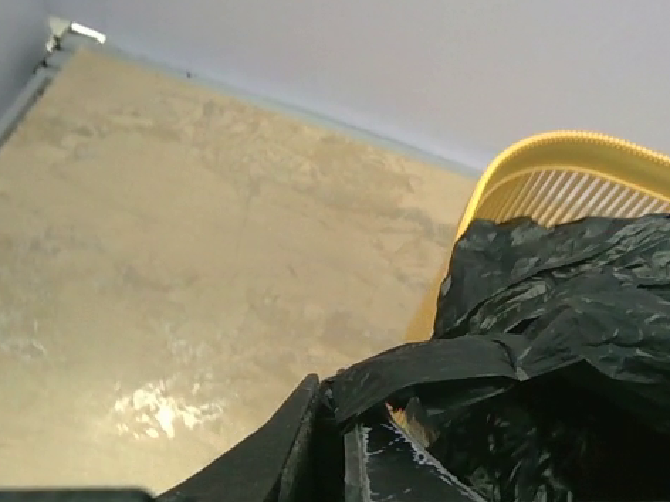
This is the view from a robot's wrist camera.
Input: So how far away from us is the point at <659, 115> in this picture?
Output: 24.1in
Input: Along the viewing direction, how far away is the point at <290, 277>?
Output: 22.0in
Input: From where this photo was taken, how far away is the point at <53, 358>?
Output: 18.6in
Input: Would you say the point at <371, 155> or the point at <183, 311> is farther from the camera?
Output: The point at <371, 155>
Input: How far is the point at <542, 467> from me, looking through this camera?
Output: 5.6in
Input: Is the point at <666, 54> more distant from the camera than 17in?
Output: Yep
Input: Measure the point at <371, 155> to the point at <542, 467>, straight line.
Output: 21.6in
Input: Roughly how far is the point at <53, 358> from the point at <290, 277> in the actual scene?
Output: 8.0in
